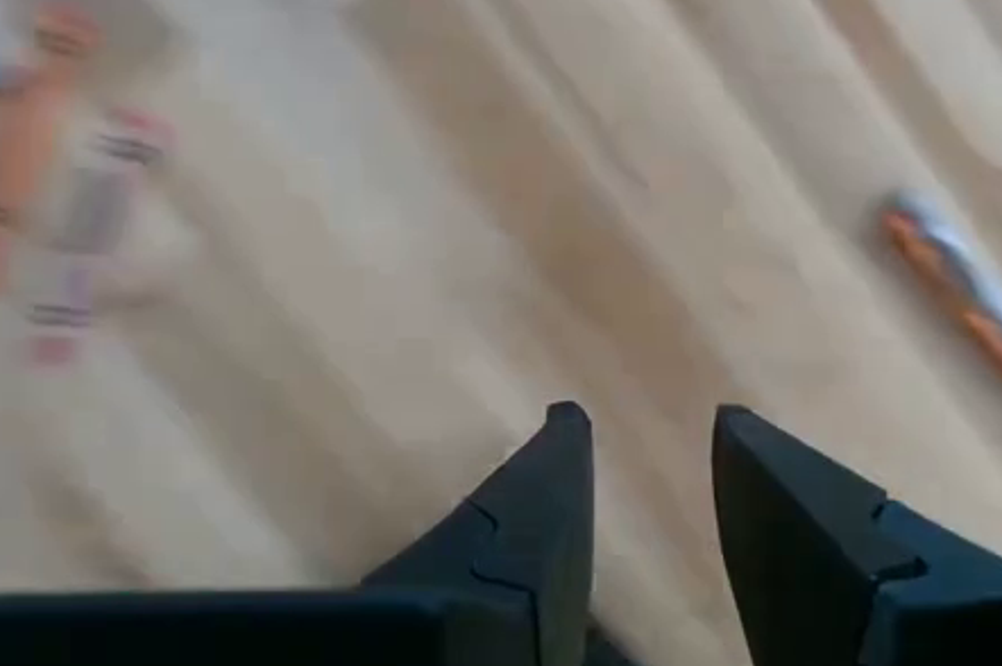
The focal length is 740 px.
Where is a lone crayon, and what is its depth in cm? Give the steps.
Position in the image: (969, 322)
Edge pixels: (946, 313), (996, 272)
Size in the image = sqrt((996 - 946)^2 + (313 - 272)^2) = 65 px
True size ≈ 2.4 cm
Depth = focal length * true size / size in the image = 740 * 2.4 / 65 = 27.3 cm
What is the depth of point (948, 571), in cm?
6.0
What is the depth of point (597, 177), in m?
0.257
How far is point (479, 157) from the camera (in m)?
0.254
